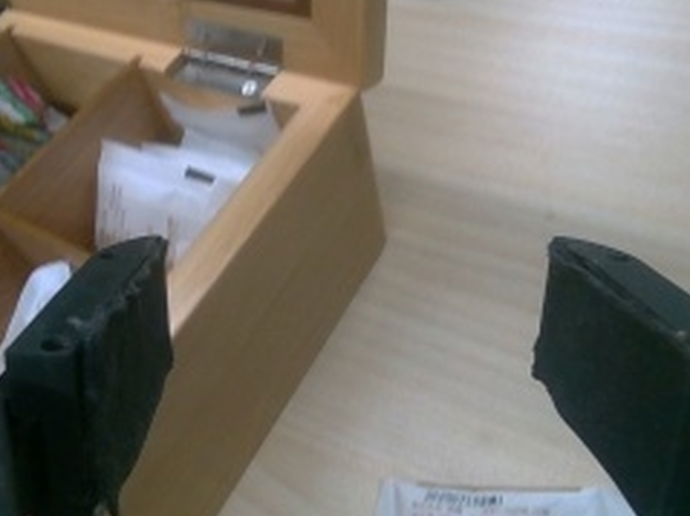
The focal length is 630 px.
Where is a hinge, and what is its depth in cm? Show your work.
Location: (232, 56)
Endpoints: (221, 88), (236, 29)
Apparent span = √((236 − 221)² + (88 − 29)²) = 61 px
Physical span ≈ 1.9 cm
Depth = focal length × physical span / apparent span = 630 × 1.9 / 61 = 19.6 cm
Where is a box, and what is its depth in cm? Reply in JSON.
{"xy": [137, 24], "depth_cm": 21.6}
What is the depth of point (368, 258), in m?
0.222
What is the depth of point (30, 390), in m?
0.067
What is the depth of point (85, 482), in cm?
7.0
